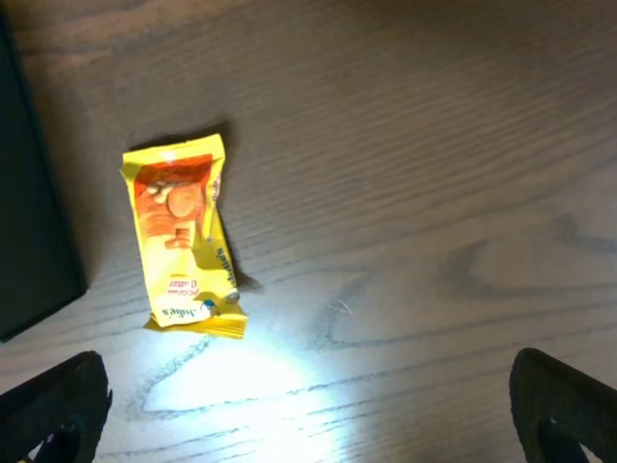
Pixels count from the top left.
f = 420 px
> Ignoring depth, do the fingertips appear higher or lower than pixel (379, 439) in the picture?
Higher
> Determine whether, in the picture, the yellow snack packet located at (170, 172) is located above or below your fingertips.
Above
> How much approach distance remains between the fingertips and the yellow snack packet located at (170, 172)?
Approximately 16.1 cm
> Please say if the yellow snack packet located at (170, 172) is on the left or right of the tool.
Left
